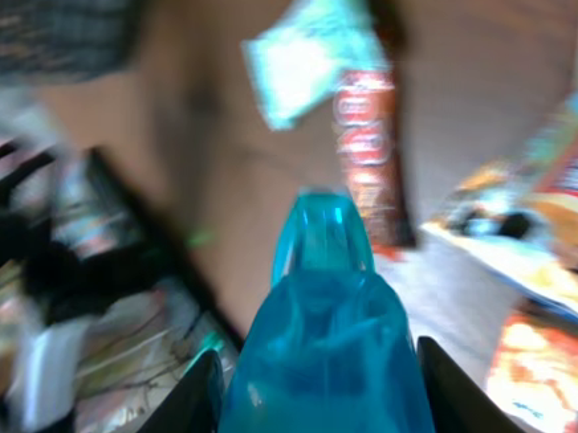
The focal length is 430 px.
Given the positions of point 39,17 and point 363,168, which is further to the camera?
point 39,17

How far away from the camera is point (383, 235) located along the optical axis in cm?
32.7

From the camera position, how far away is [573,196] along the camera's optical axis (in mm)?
233

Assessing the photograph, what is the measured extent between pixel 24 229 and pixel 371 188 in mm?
304

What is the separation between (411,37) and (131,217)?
0.409 metres

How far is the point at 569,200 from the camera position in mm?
235

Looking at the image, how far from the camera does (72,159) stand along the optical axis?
684 millimetres

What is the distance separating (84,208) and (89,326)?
0.223 meters

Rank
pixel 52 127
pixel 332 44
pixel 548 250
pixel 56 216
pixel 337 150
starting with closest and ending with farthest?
pixel 548 250 → pixel 332 44 → pixel 337 150 → pixel 56 216 → pixel 52 127

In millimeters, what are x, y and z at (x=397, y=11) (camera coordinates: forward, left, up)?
(312, -79, 150)

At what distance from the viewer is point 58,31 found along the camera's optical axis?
43.3 centimetres

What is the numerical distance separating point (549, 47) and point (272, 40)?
20.8cm

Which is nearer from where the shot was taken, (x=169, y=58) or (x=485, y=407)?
(x=485, y=407)

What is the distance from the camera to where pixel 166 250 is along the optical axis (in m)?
0.542

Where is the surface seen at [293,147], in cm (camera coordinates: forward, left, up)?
(39.6, -0.5, 6.3)

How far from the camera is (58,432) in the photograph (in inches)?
21.84

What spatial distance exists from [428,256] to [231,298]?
0.807 feet

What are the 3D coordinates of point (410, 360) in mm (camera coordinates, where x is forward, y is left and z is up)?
(76, -22, -26)

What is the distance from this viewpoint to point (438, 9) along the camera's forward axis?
0.293 meters

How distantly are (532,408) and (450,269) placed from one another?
4.10 inches

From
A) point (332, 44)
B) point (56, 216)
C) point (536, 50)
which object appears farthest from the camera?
point (56, 216)

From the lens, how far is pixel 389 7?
0.315 meters

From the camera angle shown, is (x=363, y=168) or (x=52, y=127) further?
(x=52, y=127)
